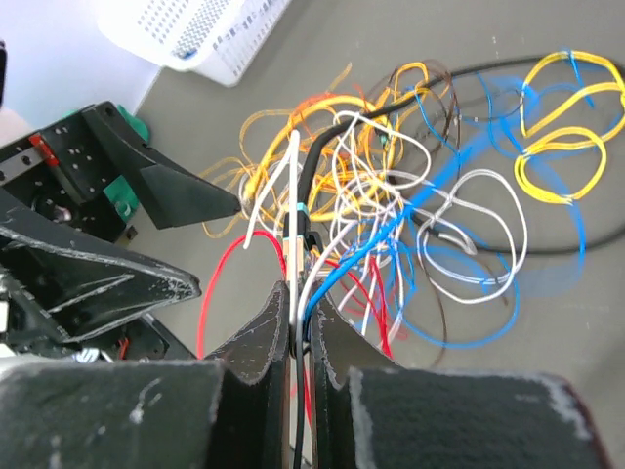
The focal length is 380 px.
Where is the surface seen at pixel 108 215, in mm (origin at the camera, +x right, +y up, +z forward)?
(-150, 16, 279)

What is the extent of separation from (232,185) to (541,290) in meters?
0.392

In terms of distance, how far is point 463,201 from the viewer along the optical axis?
0.399 meters

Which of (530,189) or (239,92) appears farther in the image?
(239,92)

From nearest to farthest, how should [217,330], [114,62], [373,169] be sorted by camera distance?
1. [373,169]
2. [217,330]
3. [114,62]

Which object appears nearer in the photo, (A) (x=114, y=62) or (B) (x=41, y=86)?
(B) (x=41, y=86)

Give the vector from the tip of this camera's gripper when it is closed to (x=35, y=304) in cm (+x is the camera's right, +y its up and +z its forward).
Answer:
(-14.1, -1.5, 4.9)

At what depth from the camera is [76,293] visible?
21.0 cm

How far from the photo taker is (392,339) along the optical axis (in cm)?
39.6

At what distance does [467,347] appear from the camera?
14.42 inches

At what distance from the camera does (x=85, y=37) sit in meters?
0.622

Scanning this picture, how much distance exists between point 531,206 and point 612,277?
91 millimetres

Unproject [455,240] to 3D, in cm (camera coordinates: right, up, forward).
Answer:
(14.8, -0.3, 39.4)

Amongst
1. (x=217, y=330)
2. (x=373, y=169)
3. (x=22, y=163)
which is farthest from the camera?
(x=217, y=330)

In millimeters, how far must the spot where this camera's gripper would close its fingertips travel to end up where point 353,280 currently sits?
285

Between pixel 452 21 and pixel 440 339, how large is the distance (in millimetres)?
377

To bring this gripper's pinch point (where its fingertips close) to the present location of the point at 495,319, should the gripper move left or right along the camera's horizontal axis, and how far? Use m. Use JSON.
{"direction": "right", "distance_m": 0.178}

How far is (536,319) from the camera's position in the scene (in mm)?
349

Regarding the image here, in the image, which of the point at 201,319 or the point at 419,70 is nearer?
the point at 419,70

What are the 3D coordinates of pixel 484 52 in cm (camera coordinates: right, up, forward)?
(19.8, 21.2, 43.4)

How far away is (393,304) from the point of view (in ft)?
1.325

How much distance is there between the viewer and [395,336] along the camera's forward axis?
0.396 m

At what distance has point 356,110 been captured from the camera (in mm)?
480

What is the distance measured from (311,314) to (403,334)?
0.310 m

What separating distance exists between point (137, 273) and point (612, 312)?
377 millimetres

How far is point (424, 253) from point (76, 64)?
636 mm

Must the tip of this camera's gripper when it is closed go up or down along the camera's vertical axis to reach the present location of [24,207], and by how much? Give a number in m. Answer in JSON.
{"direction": "up", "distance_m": 0.035}
